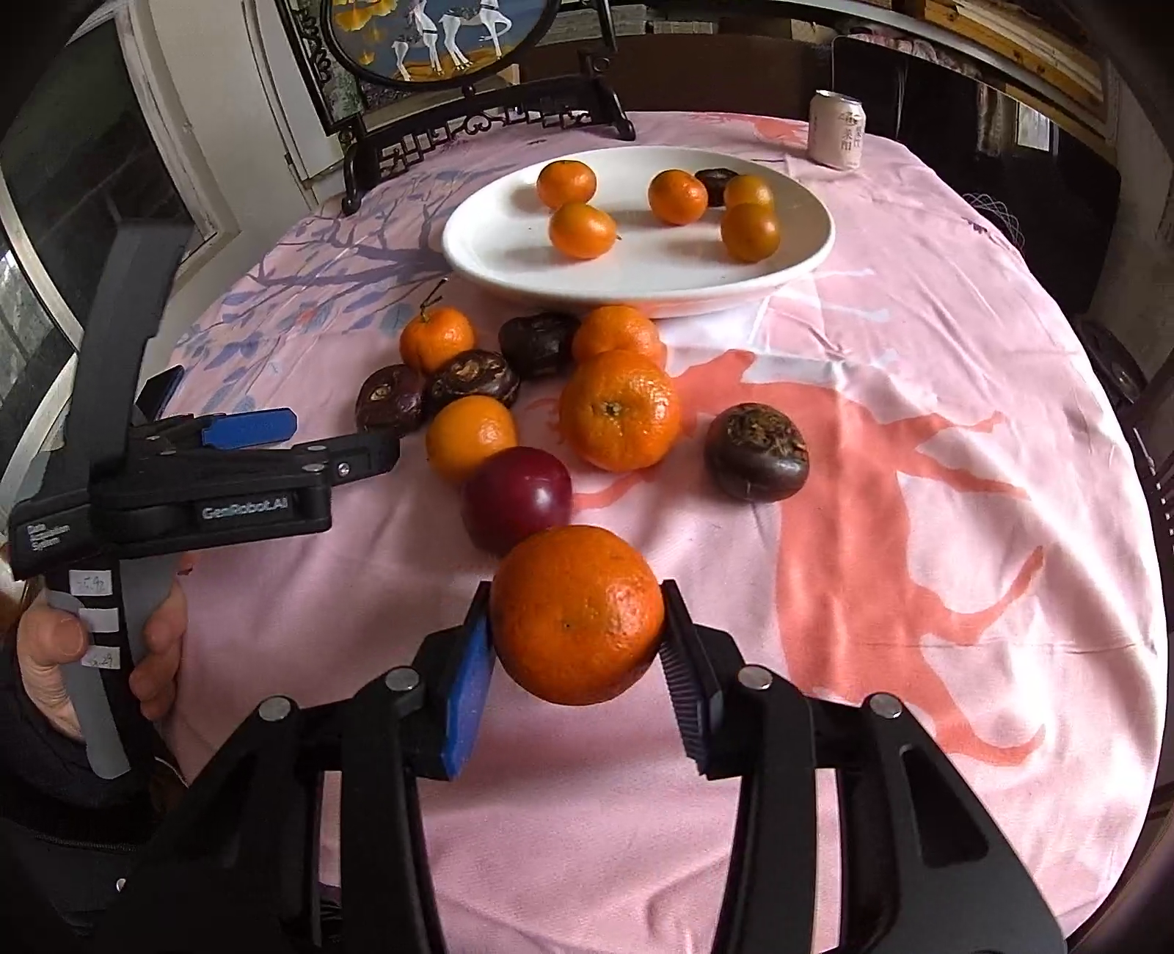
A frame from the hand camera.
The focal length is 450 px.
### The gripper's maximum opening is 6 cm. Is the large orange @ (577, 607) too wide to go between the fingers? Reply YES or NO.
NO

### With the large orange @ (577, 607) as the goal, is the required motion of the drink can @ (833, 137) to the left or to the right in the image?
Left

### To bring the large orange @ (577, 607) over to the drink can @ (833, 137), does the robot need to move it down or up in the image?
Up

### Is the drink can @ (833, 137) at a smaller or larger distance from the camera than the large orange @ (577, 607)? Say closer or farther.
Farther

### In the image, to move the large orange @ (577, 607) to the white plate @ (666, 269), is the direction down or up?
Up

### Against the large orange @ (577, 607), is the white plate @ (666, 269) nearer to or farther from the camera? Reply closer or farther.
Farther

